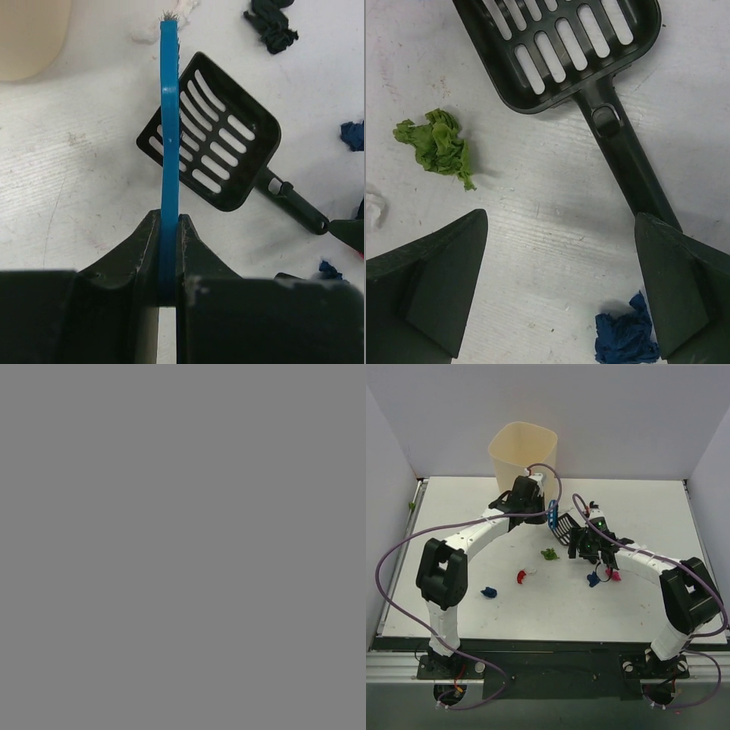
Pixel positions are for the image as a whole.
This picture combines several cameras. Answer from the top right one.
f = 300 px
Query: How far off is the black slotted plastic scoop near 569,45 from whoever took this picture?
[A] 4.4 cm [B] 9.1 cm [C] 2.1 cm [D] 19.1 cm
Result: [D] 19.1 cm
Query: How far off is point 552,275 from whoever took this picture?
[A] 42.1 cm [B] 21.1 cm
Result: [B] 21.1 cm
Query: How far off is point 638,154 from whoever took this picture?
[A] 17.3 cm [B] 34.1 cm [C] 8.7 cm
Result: [A] 17.3 cm
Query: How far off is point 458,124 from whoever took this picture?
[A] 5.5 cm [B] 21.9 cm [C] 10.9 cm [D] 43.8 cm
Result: [B] 21.9 cm
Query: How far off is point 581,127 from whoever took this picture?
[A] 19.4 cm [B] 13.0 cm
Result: [A] 19.4 cm
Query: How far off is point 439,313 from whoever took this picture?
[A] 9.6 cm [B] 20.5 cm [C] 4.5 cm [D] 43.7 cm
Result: [A] 9.6 cm
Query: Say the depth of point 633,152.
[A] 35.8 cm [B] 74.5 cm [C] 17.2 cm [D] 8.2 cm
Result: [C] 17.2 cm
